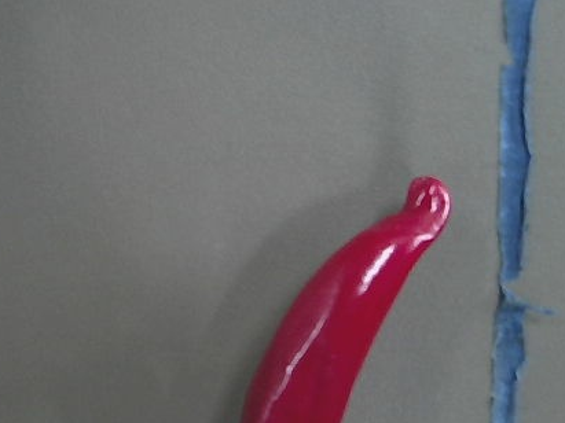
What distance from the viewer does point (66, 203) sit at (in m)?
0.161

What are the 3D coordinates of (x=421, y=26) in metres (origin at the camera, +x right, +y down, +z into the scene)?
(0.037, -0.049, 0.176)

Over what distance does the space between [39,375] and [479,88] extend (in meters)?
0.138

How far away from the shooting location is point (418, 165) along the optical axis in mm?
173

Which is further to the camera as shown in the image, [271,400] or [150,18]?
[150,18]

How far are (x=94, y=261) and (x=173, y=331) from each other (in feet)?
0.090

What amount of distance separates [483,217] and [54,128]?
0.377 ft

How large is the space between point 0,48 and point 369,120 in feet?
0.321

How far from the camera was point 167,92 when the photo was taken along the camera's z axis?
0.543ft

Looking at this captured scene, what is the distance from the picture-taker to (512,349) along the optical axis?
0.174 metres

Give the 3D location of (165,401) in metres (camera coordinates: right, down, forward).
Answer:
(-0.030, 0.049, 0.162)

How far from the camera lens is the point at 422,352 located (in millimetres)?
171

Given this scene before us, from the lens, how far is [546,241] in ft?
0.581

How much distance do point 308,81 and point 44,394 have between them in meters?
0.106

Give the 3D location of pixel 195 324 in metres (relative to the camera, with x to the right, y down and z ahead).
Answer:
(-0.022, 0.029, 0.164)

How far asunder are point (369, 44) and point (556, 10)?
2.06 inches

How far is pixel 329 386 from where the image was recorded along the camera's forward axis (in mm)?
145

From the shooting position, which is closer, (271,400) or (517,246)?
(271,400)

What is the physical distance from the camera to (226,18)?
0.553 ft

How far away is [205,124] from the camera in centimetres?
16.7
